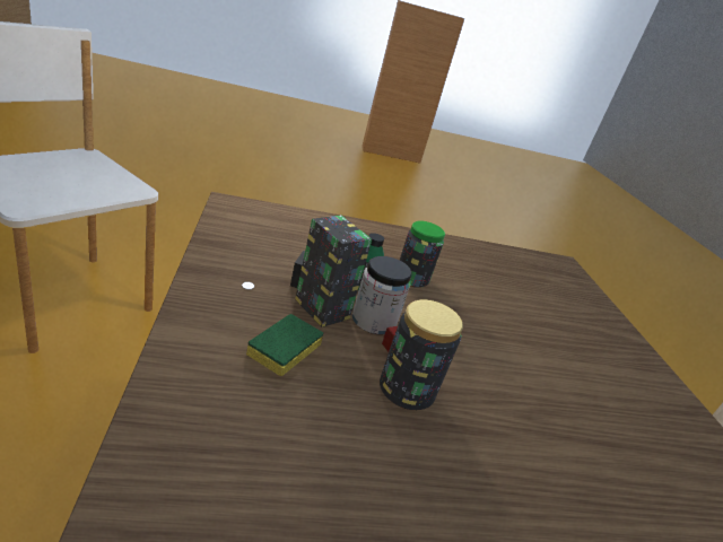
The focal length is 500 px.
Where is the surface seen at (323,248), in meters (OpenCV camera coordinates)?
(-0.061, -0.035, 0.804)

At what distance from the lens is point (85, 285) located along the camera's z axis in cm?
184.8

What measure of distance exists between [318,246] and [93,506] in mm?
460

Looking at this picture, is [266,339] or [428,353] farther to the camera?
[266,339]

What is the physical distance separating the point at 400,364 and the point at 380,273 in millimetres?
170

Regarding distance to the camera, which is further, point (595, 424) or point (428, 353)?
point (595, 424)

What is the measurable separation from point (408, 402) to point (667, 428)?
464 mm

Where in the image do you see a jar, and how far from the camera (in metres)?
(423,251), 0.985 metres

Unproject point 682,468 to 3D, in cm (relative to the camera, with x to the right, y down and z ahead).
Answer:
(48.9, 30.0, 76.3)

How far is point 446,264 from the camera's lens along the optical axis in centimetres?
115.7

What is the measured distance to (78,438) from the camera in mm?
1318

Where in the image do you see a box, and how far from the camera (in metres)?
[332, 269], 0.794 metres

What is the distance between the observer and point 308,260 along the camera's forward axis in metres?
0.84

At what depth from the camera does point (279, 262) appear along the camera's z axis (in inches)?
39.06

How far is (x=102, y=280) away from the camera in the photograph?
189.3cm

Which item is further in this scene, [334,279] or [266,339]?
[334,279]

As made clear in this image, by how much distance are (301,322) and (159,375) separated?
224 mm

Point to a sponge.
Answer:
(285, 344)

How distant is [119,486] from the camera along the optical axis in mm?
532

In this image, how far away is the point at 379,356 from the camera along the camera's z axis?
2.684 ft
